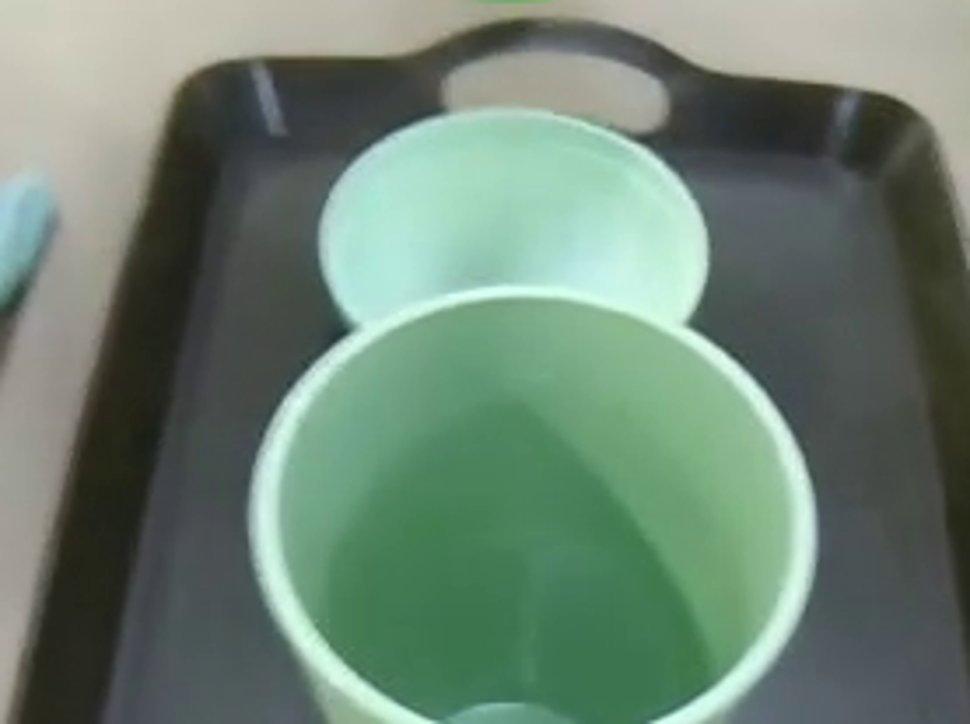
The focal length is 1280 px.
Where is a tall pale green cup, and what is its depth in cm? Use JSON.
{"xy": [530, 522], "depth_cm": 27.4}
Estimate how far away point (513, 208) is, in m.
0.415
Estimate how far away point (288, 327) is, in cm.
42.5
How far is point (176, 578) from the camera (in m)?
0.375
